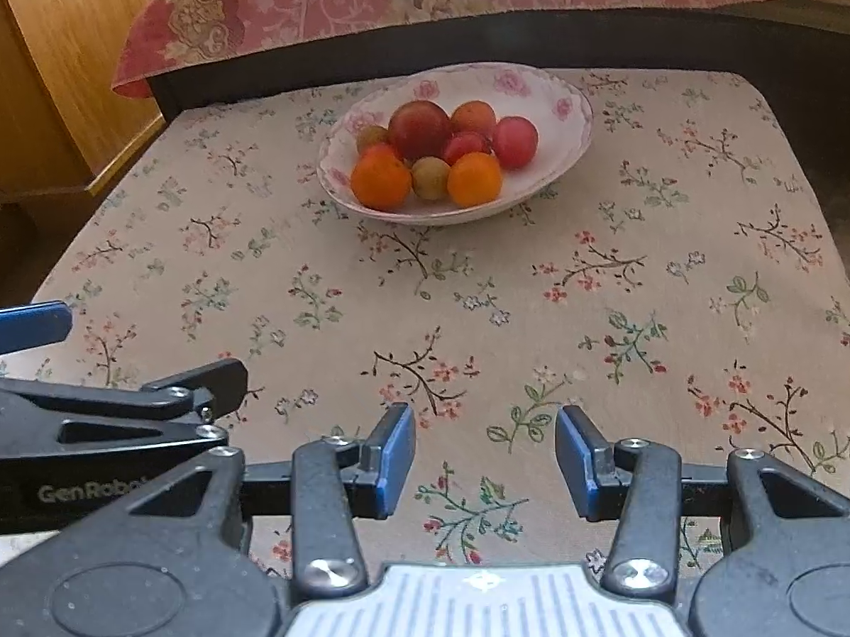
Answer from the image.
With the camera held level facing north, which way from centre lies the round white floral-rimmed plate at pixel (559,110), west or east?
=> east
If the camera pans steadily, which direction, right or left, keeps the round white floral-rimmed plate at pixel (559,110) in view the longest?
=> right
